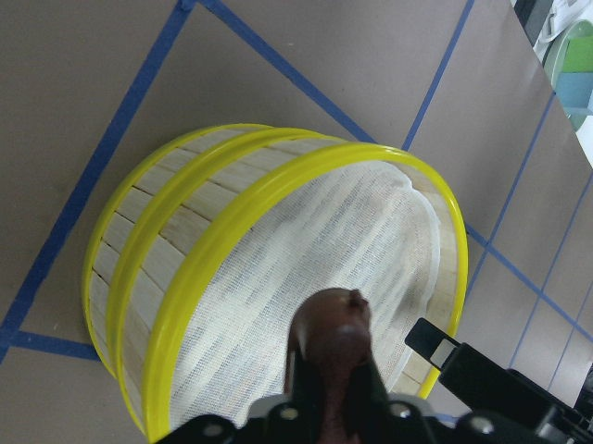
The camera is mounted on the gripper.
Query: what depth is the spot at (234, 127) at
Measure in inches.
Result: 11.5
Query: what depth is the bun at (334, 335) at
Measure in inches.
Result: 5.4
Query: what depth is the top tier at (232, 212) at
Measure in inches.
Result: 7.1
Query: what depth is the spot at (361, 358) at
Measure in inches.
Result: 5.5
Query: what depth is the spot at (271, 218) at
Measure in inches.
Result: 8.9
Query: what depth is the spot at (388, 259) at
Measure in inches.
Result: 11.8
